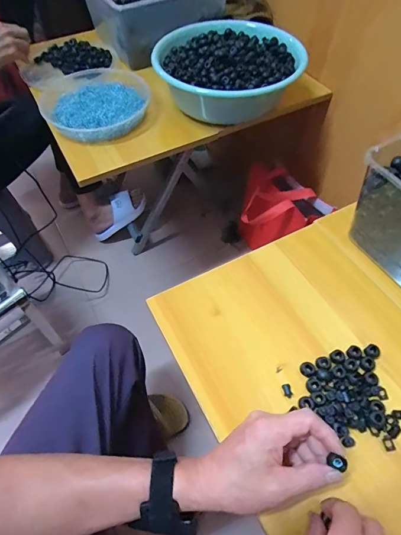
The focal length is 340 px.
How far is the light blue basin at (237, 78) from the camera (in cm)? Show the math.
Endpoints: (151, 64), (307, 64)
Physical size ≈ 33.3 cm
Size in pixels = 307 - 151 = 156 px
Distance from the camera = focal length * physical size / size in pixels = 340 * 33.3 / 156 = 72.6 cm
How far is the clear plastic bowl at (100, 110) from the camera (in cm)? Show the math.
Endpoints: (43, 117), (149, 91)
Physical size ≈ 24.5 cm
Size in pixels = sqrt((149 - 43)^2 + (117 - 91)^2) = 109 px
Distance from the camera = focal length * physical size / size in pixels = 340 * 24.5 / 109 = 76.4 cm
